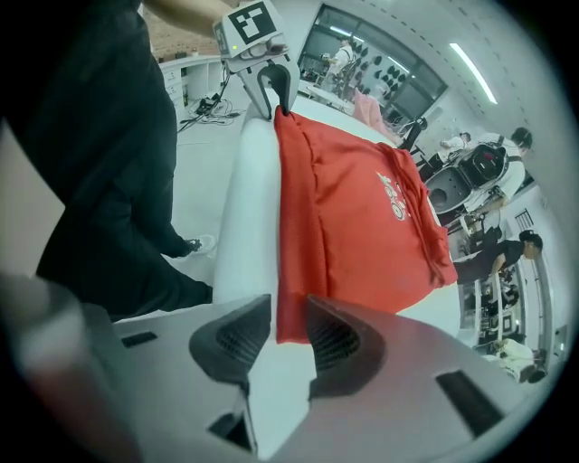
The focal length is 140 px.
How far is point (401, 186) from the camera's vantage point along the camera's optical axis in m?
0.274

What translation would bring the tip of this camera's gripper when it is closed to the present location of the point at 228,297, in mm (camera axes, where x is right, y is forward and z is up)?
(-42, -6, -4)

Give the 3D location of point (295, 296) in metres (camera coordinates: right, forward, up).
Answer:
(0.006, 0.114, -0.060)

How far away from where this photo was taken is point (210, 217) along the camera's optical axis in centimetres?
87.8

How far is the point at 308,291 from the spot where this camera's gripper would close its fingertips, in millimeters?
29

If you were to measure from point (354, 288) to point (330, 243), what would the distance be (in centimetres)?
5.7

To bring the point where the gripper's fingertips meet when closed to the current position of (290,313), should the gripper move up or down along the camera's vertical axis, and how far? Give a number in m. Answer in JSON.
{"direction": "down", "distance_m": 0.024}

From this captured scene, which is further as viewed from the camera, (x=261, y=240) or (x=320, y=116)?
(x=320, y=116)

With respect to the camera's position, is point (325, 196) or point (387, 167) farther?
point (387, 167)

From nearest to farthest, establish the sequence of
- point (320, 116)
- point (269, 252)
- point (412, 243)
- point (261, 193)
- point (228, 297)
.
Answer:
point (228, 297) < point (269, 252) < point (261, 193) < point (412, 243) < point (320, 116)

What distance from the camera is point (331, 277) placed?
13.3cm

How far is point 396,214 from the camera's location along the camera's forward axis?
0.216 metres

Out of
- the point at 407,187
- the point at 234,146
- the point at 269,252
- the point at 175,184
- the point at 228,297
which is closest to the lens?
the point at 228,297

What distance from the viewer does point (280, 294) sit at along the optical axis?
11.1 centimetres

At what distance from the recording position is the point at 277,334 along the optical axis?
9.9cm

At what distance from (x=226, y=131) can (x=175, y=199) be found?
997 millimetres

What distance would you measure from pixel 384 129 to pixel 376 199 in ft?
7.035

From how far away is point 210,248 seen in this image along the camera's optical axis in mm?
751

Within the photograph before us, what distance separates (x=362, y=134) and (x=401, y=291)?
0.466 meters

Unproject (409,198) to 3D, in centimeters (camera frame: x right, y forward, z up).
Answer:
(28.4, 25.3, 7.1)

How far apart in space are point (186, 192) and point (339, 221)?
46.29 inches

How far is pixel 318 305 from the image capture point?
0.091 m

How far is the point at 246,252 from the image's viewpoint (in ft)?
0.389

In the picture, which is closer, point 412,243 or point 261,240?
point 261,240

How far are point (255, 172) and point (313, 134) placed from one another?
141mm

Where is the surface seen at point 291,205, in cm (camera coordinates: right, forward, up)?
(0.4, 14.5, 2.5)

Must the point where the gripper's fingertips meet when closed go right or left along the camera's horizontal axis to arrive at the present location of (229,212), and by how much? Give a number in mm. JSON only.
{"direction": "left", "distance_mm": 55}
